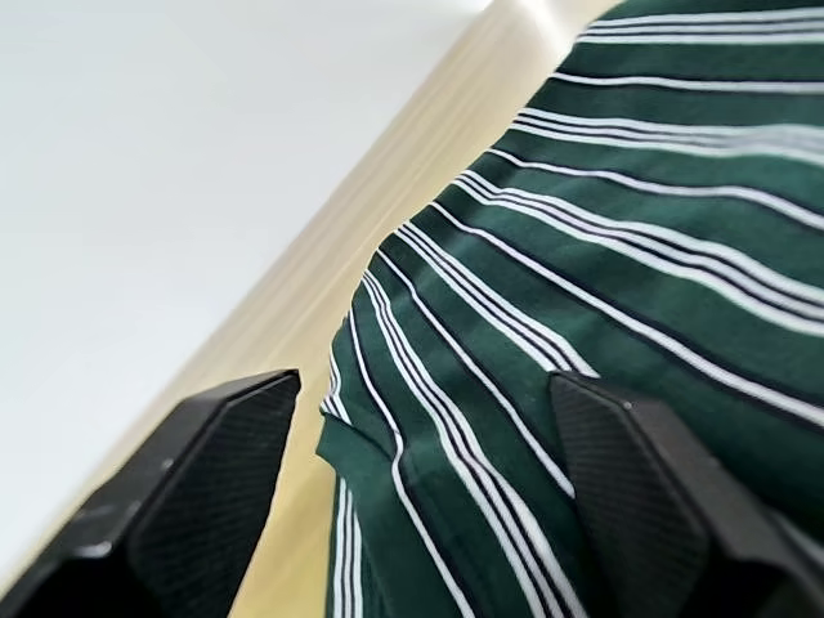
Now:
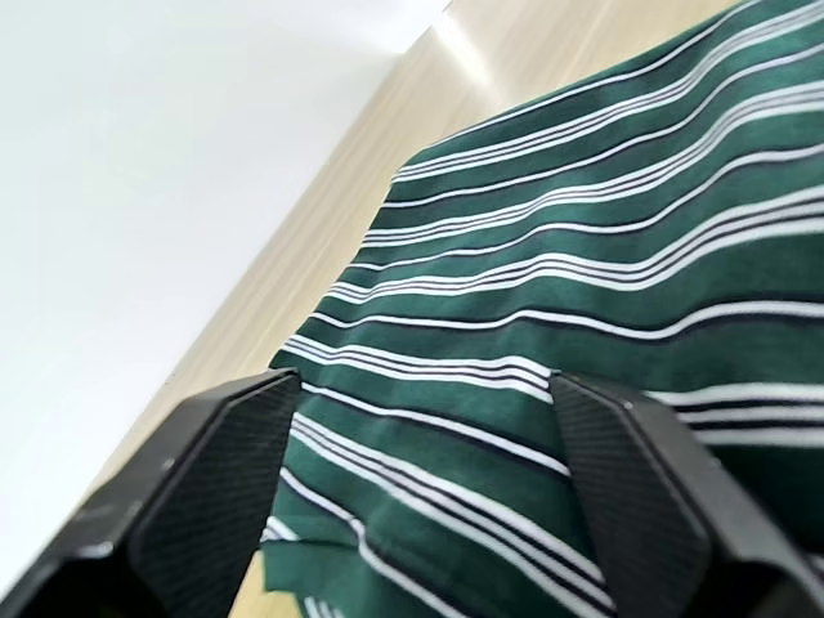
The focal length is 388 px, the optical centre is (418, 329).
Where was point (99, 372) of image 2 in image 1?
[120, 319]
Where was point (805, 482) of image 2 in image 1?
on the gripper
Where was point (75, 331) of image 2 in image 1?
[97, 274]
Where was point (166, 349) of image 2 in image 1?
[189, 302]
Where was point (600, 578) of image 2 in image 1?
on the gripper
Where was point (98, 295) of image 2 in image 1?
[123, 239]
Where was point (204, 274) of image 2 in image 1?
[232, 227]
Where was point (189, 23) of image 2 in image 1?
out of view
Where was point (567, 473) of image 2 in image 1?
on the gripper
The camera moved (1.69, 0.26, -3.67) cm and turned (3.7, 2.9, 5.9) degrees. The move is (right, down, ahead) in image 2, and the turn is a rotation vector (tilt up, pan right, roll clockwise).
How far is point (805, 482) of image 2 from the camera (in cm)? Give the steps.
In image 1: it moves with the camera, so can't triangulate
Estimated depth: about 6.9 cm
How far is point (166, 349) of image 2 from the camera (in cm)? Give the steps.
In image 1: (189, 302)
Lens distortion: small
Corrected for the turn = (189, 302) rotated by (-3.7, -2.9, -5.9) degrees = (161, 352)
Parallax in x = 161 - 166 = -5 px, too small to triangulate
Estimated depth: about 56.6 cm
